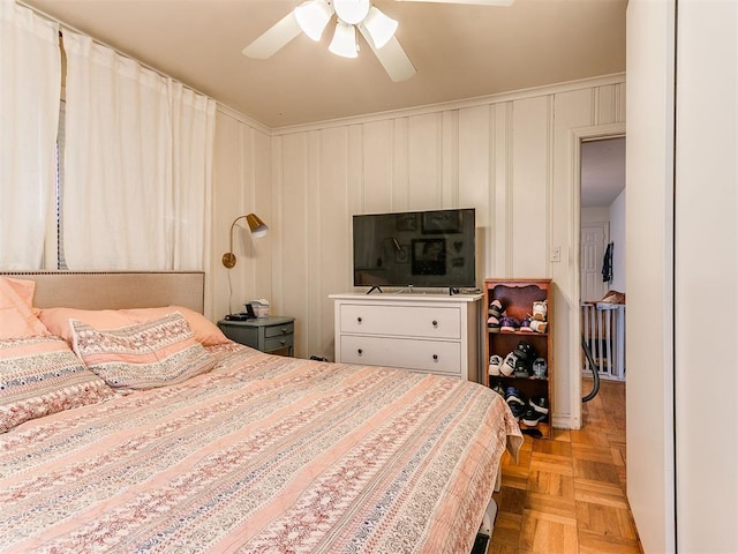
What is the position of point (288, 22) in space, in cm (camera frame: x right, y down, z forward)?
(-35, -112, 187)

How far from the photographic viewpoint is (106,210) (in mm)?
2574

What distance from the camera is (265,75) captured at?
2961 millimetres

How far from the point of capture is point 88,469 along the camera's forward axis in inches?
44.4

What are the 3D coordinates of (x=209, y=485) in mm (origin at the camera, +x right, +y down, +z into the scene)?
(-386, 503, 1030)

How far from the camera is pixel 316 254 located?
4055 millimetres

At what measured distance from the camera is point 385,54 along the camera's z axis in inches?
81.1

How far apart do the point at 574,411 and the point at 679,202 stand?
234 cm

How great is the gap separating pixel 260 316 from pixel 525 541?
8.39 feet

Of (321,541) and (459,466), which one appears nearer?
(321,541)

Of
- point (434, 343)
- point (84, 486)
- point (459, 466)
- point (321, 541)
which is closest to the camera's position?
point (321, 541)

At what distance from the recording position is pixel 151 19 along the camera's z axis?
229cm

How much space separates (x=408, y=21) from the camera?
230 centimetres

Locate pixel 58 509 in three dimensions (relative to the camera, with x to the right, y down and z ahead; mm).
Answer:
(-667, 499, 916)

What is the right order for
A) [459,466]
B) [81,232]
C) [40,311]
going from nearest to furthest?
[459,466]
[40,311]
[81,232]

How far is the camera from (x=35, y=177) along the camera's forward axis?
2199 millimetres

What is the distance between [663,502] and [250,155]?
12.3 ft

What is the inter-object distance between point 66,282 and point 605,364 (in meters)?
5.04

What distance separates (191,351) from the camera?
2.17 meters

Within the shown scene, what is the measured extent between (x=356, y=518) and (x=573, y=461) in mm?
2237

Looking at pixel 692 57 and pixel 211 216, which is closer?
pixel 692 57

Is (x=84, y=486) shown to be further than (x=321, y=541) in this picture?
Yes

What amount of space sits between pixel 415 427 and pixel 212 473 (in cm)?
65
